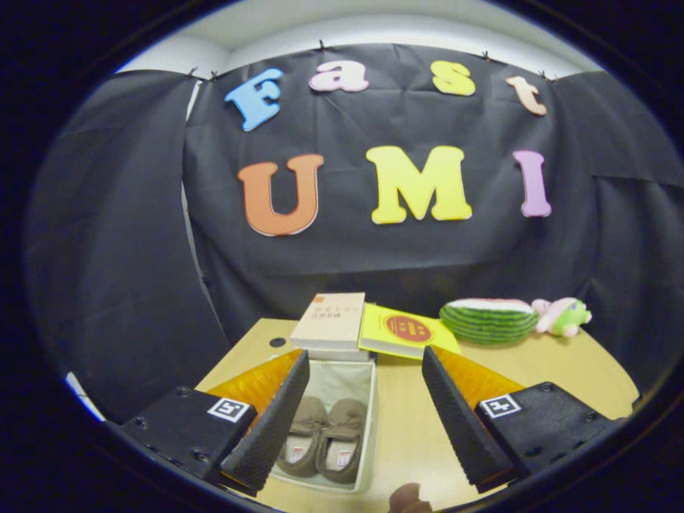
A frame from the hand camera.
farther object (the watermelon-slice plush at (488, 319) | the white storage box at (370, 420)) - The watermelon-slice plush
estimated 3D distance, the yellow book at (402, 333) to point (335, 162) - 670 mm
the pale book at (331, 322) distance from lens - 571 mm
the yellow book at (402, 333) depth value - 534 mm
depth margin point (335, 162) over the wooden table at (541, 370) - 425 mm
